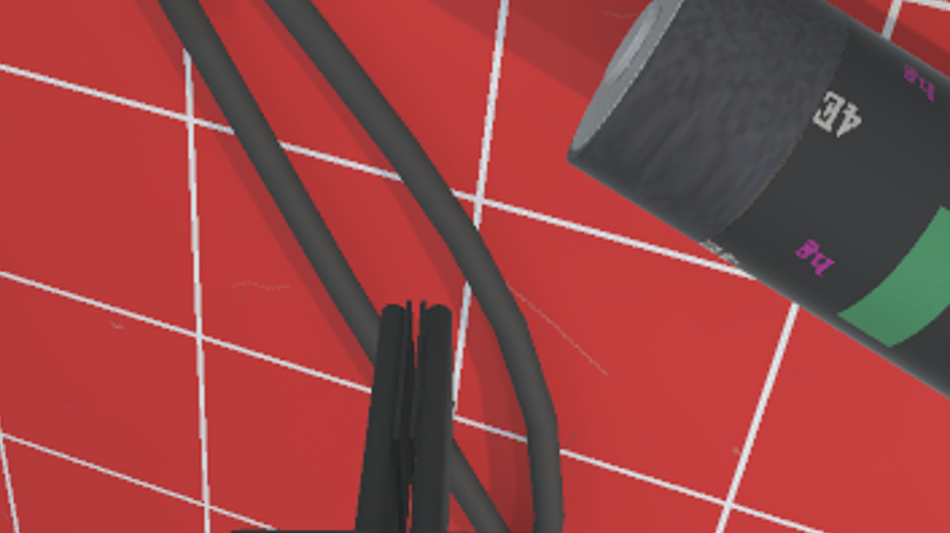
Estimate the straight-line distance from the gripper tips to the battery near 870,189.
Looks like 2.2 inches.
